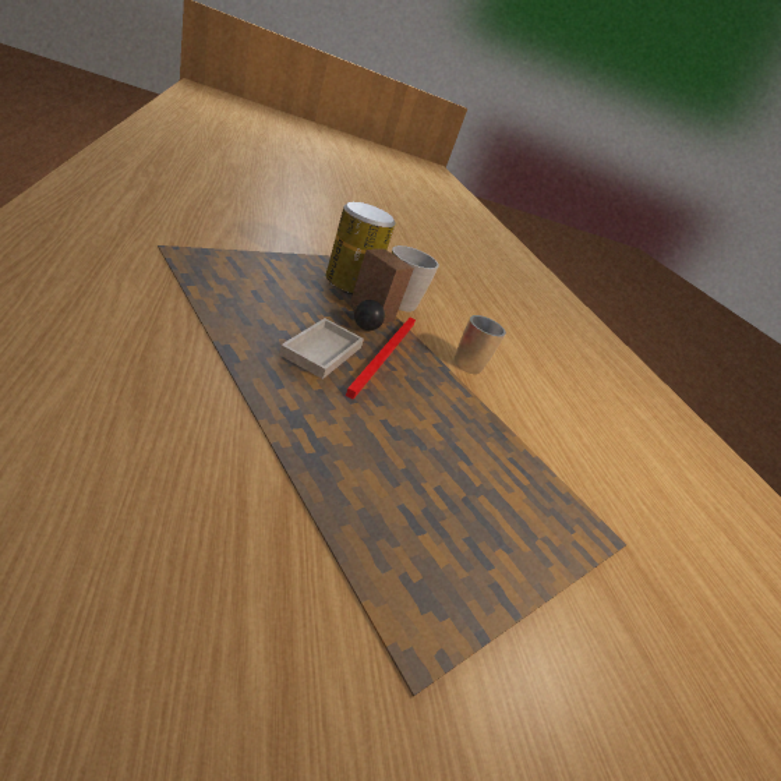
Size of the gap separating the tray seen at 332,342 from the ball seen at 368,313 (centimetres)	3
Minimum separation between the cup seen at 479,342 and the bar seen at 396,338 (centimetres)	7
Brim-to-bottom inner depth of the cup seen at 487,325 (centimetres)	6
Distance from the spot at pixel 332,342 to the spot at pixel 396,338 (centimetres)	9
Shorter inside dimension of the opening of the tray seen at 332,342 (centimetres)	5
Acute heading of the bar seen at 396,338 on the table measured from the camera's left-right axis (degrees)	70
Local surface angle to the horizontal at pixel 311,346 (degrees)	2
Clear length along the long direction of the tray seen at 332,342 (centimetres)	8
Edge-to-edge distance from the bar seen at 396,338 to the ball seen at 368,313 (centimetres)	2
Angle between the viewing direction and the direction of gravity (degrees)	56
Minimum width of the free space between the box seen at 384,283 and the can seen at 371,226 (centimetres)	1
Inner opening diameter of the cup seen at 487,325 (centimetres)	4
